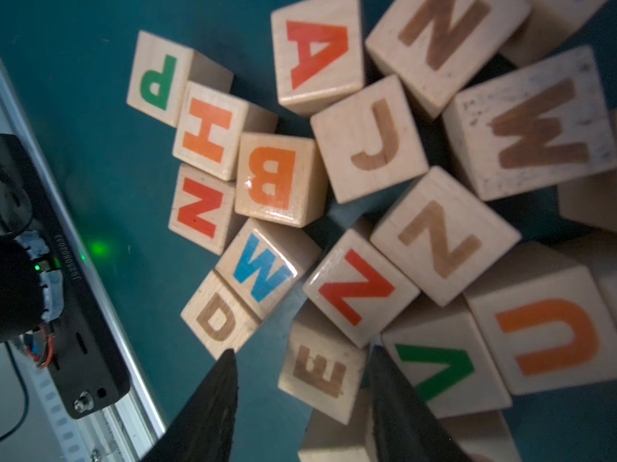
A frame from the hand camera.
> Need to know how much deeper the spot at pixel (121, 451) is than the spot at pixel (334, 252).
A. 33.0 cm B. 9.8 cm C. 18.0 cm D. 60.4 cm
B
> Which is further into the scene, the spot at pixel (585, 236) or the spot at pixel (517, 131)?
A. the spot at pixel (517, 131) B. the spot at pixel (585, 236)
B
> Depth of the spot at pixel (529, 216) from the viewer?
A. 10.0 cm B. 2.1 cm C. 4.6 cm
A
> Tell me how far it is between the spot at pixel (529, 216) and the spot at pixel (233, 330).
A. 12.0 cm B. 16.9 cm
A
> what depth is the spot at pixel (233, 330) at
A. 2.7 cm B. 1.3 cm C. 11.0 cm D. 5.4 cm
C
